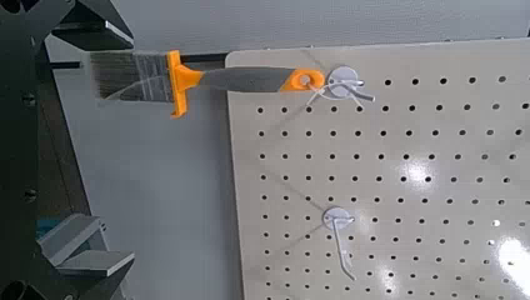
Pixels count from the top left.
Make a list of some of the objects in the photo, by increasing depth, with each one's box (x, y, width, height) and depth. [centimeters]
orange and grey paintbrush: [88, 50, 237, 68]; 26.5 cm
white pegboard: [228, 40, 302, 260]; 33.3 cm
white pegboard hook: [322, 208, 33, 73]; 35.4 cm

